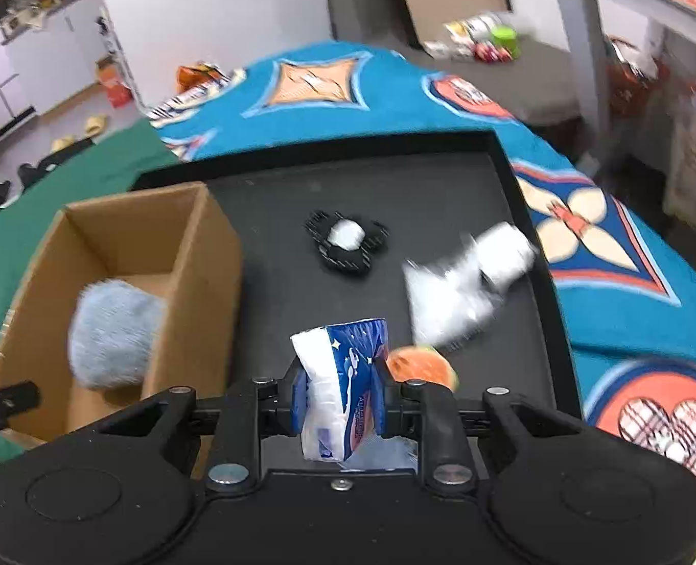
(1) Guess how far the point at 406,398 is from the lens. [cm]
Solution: 9.7 centimeters
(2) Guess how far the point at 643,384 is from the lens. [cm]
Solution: 22.3 centimeters
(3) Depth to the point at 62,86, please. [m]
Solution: 1.753 meters
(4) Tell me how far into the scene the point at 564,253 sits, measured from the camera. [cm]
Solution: 29.7 centimeters
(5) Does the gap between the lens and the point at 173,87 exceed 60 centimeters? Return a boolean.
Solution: true
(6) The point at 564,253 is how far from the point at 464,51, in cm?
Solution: 51.4 centimeters
